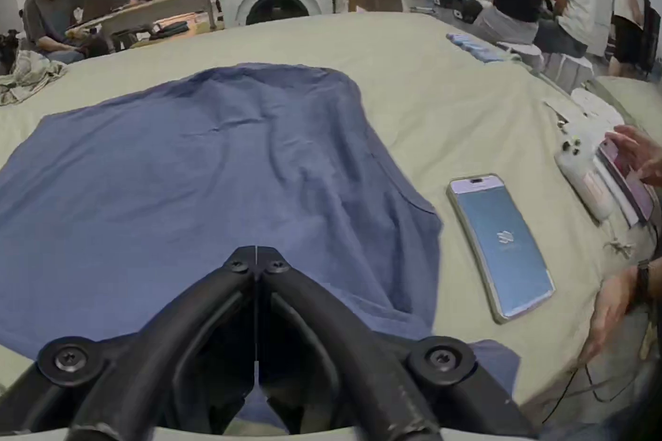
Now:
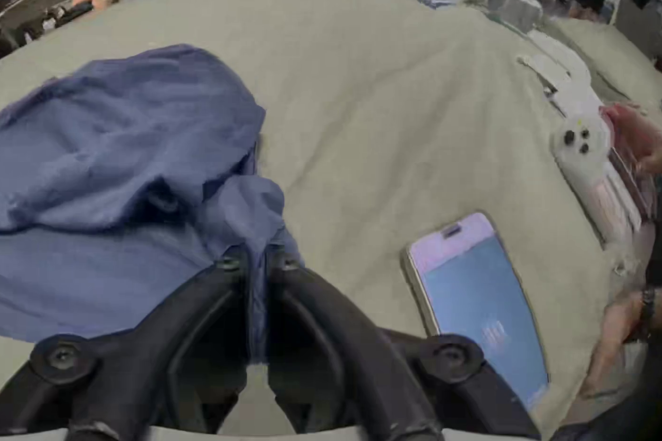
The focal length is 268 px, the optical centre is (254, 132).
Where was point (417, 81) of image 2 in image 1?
[463, 109]
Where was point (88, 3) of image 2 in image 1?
[183, 25]
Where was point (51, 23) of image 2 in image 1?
[145, 36]
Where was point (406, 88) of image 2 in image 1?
[455, 111]
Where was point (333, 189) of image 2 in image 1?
[408, 154]
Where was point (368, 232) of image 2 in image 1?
[427, 175]
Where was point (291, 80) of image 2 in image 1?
[382, 99]
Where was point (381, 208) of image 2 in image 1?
[434, 166]
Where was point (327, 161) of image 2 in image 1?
[405, 141]
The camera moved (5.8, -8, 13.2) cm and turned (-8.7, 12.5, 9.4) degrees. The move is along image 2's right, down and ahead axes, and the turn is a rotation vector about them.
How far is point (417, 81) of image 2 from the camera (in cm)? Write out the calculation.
Same point in image 1: (463, 109)
Lens distortion: too large to triangulate
Depth by eye ≈ 23.9 cm
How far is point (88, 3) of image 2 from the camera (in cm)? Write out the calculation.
Same point in image 1: (183, 25)
Lens distortion: too large to triangulate
Depth by eye ≈ 151.8 cm
